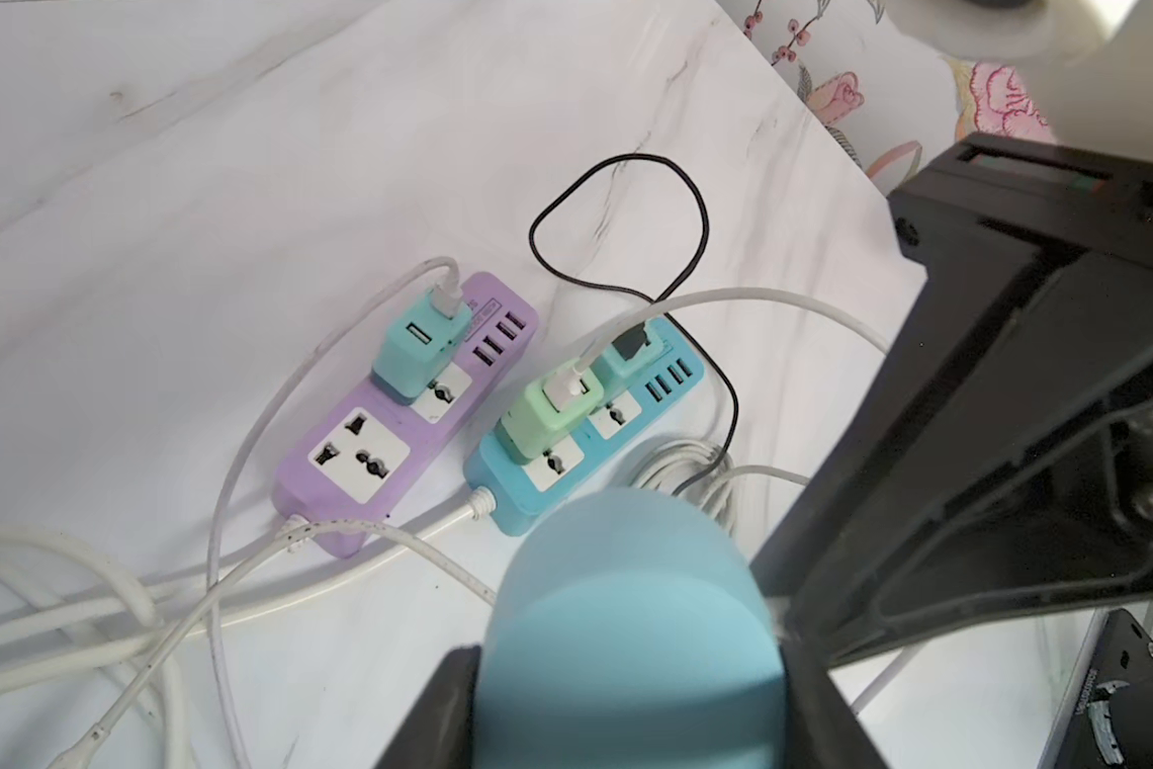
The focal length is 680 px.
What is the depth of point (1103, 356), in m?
0.103
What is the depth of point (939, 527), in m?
0.113
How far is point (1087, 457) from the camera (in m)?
0.120
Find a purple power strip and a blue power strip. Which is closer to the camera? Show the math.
Purple power strip: at (356, 463), depth ≈ 31.7 cm
Blue power strip: at (532, 485), depth ≈ 35.0 cm
Depths: 31.7 < 35.0
Answer: purple power strip
